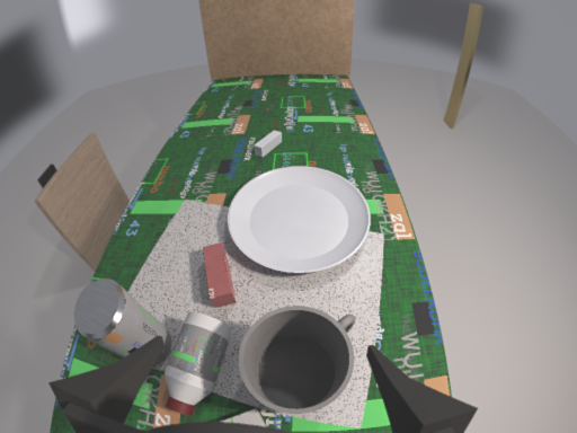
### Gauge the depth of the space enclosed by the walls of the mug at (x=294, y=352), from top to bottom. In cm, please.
8.9 centimeters

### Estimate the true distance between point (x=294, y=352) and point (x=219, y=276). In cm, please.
13.2 centimeters

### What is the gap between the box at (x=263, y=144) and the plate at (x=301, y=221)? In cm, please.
7.8 centimeters

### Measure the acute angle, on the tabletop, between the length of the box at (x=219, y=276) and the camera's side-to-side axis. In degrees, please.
73°

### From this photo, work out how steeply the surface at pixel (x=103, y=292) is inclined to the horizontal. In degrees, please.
0°

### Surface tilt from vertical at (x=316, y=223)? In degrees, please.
90°

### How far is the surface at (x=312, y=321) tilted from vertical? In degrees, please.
0°

